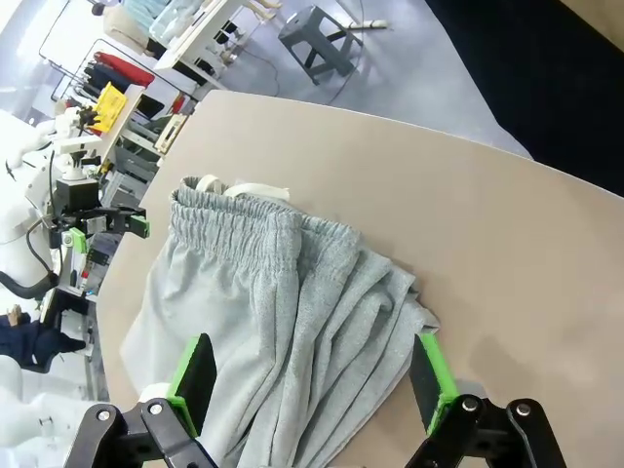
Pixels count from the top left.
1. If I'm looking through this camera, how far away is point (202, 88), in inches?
153.1 in
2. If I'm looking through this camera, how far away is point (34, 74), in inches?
122.7 in
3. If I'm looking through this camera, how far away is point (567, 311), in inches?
6.3 in
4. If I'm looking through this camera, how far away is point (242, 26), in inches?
145.2 in
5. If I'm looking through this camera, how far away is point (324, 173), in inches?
13.7 in
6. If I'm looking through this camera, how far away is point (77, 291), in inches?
88.0 in
